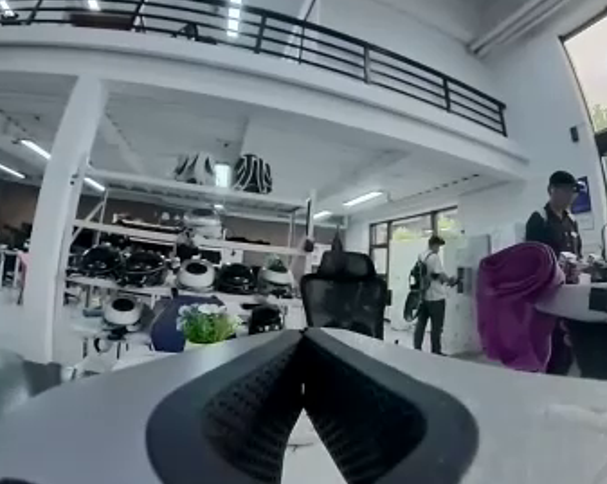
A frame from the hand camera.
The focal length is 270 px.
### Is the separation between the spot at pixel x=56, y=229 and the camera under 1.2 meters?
no

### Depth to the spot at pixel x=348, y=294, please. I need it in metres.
1.55 meters

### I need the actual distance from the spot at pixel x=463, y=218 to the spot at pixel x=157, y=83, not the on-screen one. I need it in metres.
4.65 meters

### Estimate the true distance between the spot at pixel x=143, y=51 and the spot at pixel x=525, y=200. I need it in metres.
4.83 meters

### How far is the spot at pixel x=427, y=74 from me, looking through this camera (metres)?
2.99 meters

